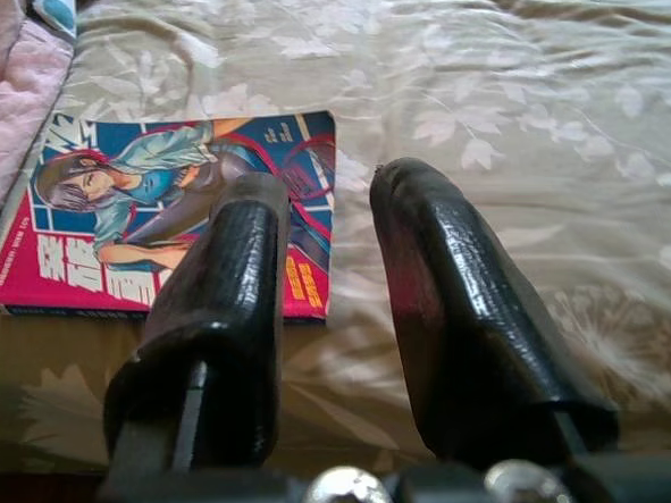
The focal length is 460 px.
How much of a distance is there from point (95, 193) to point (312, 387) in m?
0.198

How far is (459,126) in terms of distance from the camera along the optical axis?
35.1cm

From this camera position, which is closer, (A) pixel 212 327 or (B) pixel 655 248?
(A) pixel 212 327

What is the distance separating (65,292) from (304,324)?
14.7 centimetres

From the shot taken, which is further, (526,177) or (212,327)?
(526,177)

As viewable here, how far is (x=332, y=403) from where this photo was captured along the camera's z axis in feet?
0.925

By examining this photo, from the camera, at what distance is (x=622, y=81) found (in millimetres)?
376

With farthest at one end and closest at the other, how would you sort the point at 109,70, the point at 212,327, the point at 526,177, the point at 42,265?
the point at 109,70, the point at 526,177, the point at 42,265, the point at 212,327

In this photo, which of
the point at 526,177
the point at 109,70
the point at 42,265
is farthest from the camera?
the point at 109,70

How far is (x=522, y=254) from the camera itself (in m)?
0.290

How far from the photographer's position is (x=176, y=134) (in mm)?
332

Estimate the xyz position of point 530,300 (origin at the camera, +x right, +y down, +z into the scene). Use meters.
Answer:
(0.031, 0.008, 0.073)

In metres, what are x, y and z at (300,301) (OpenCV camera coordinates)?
(-0.022, 0.030, 0.268)

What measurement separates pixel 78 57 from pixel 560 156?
418 millimetres

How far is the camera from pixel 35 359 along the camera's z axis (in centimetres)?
28.0

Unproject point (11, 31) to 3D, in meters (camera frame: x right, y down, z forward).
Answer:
(-0.274, -0.186, 0.369)

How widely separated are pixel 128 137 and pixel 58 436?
0.228 m

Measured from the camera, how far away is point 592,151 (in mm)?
335

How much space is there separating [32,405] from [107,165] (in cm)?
17.3

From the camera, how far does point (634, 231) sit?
11.71 inches

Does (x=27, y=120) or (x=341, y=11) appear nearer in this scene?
(x=27, y=120)

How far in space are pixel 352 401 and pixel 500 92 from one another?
273 millimetres

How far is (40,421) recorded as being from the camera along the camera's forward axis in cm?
31.4
